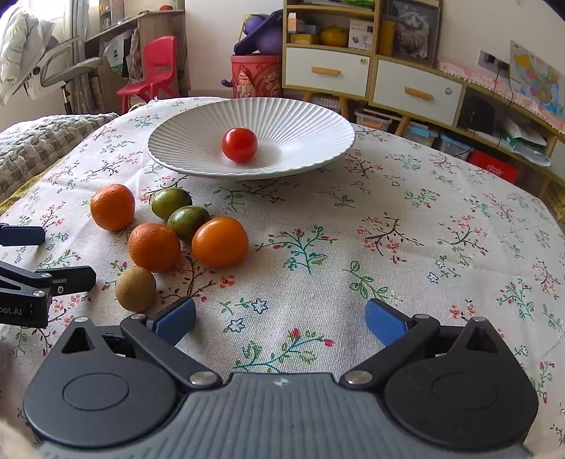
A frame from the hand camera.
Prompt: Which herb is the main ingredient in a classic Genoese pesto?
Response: Basil

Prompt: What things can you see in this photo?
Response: Tomatoes, a bowl, a floral tablecloth, black gripper fingers, chairs, drawers and shelves

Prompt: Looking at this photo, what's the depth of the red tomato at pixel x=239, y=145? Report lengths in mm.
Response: Somewhere near 240 mm.

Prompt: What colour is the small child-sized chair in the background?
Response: The small chair is red.

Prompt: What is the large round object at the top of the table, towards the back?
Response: It is a wide, shallow bowl with a ribbed inside.

